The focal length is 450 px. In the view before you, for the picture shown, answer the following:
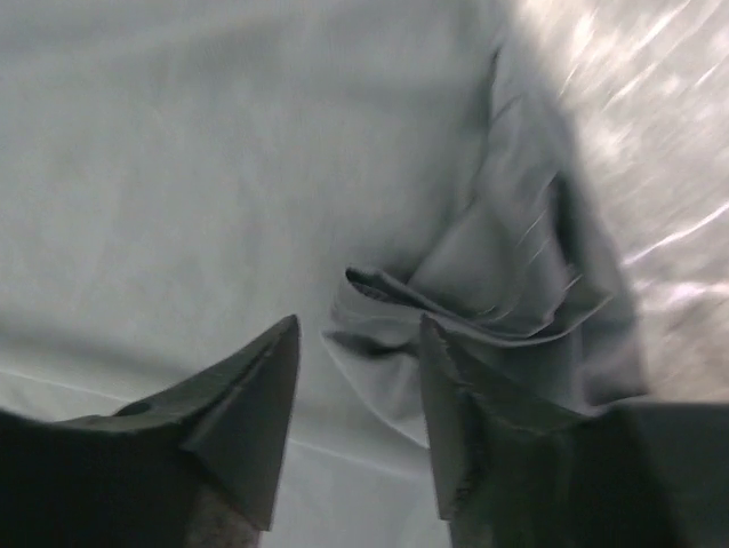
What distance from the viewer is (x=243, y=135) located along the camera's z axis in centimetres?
17.2

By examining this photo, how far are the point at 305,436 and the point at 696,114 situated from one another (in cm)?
22.1

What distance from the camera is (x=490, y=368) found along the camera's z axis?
0.098 m

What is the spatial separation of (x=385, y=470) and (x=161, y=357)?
130mm

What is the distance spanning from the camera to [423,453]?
23.5 centimetres

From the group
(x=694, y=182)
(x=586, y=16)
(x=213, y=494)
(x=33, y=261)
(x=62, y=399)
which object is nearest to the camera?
(x=213, y=494)

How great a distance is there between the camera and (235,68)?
162 mm

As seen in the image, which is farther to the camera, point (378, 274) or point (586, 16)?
point (378, 274)

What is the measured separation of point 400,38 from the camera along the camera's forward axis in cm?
15.4

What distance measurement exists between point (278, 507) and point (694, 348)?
23.2 cm

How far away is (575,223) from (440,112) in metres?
0.064

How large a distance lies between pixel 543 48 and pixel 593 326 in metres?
0.103

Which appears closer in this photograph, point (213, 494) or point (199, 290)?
point (213, 494)

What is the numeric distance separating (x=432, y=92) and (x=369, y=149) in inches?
1.21

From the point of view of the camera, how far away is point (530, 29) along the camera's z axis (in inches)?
5.92

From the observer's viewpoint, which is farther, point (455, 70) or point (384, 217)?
point (384, 217)

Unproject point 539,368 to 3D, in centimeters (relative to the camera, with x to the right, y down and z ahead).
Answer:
(6.7, 3.6, 17.1)

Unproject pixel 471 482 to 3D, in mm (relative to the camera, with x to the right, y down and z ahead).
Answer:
(17, 33, 71)

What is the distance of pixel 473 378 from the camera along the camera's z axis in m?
0.092

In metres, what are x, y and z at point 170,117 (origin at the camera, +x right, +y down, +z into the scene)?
(-0.073, -0.059, 0.171)

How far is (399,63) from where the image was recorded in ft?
0.517

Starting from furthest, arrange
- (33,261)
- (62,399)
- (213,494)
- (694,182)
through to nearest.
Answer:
(62,399)
(33,261)
(694,182)
(213,494)

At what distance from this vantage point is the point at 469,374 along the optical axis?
94 millimetres
